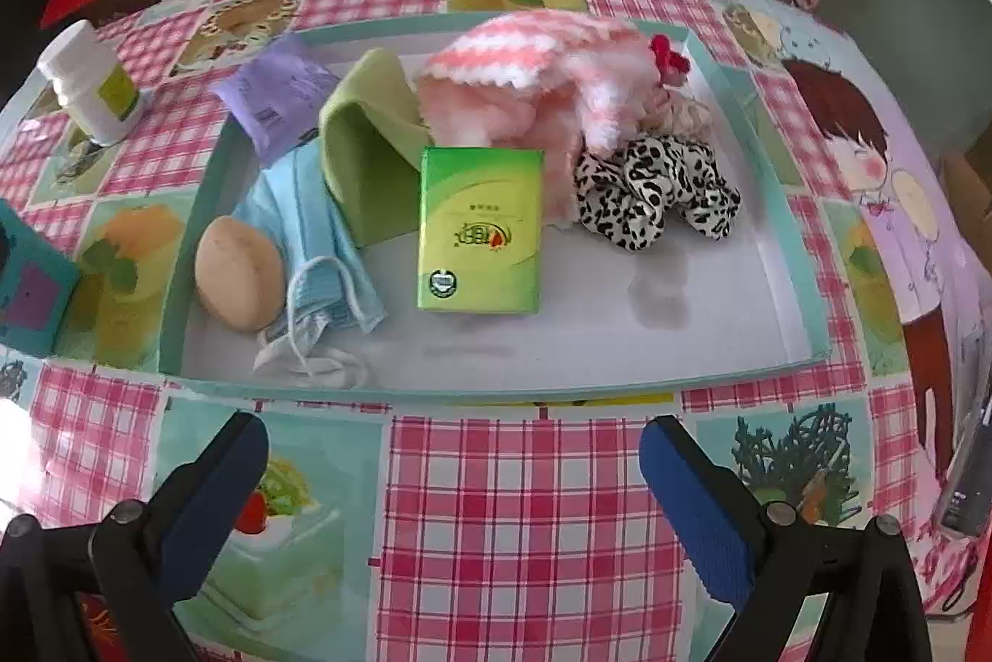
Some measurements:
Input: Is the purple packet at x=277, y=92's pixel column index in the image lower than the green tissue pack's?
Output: yes
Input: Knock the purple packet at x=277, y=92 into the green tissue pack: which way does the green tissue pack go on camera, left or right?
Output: right
